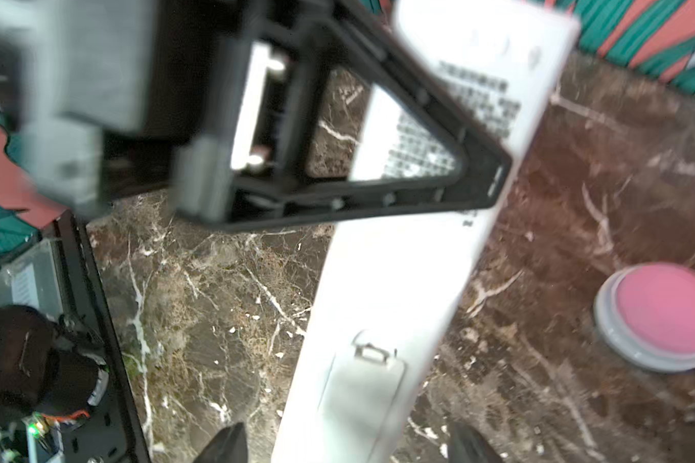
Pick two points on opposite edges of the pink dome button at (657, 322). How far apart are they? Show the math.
Real span ≈ 8.5 cm
Edge pixels: (637, 364), (685, 268)
Apparent span = √((685 − 637)² + (364 − 268)²) = 107 px
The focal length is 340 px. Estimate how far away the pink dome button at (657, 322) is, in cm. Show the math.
Distance = focal length × real span / apparent span = 340 × 8.5 / 107 = 27.0 cm
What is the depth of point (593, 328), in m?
0.31
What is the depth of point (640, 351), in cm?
28.3
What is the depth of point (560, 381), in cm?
30.2
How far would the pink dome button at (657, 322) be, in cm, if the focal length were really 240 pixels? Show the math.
Distance = focal length × real span / apparent span = 240 × 8.5 / 107 = 19.1 cm
